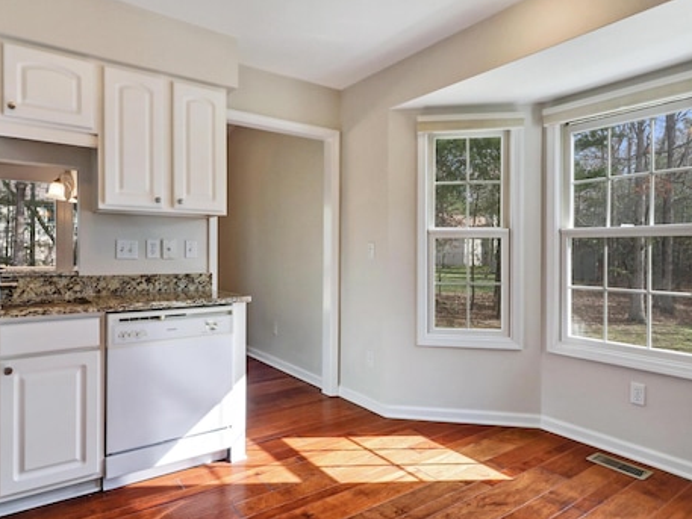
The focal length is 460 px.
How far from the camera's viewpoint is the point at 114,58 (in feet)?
7.94

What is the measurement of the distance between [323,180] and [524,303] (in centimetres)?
190

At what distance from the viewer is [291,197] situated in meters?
4.37

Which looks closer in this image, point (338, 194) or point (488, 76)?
point (488, 76)

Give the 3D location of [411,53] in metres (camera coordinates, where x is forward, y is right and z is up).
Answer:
(3.03, 0.43, 1.35)

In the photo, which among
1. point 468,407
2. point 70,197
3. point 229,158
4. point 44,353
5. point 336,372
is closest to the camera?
point 44,353

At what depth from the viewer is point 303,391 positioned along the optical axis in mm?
3900

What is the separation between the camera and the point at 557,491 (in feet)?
7.34

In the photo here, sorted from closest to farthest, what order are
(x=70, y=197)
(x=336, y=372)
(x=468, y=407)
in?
(x=70, y=197)
(x=468, y=407)
(x=336, y=372)

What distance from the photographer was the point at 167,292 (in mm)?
2815

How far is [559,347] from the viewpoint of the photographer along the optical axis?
291 centimetres

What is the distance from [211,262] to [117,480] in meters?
1.29

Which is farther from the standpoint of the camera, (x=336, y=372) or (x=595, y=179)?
(x=336, y=372)

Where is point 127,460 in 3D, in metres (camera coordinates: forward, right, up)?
(2.27, -1.06, -0.98)

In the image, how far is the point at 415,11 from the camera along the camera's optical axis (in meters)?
2.51

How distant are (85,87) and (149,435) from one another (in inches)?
69.8

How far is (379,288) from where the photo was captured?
3.36m

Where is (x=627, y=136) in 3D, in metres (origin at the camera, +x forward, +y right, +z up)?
(2.66, 1.64, 0.71)

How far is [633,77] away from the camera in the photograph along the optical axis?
8.38 ft

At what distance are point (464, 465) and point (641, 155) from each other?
6.59 ft

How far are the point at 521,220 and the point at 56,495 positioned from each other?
9.69 feet

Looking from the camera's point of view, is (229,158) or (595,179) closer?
(595,179)

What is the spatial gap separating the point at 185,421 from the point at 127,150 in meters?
1.45
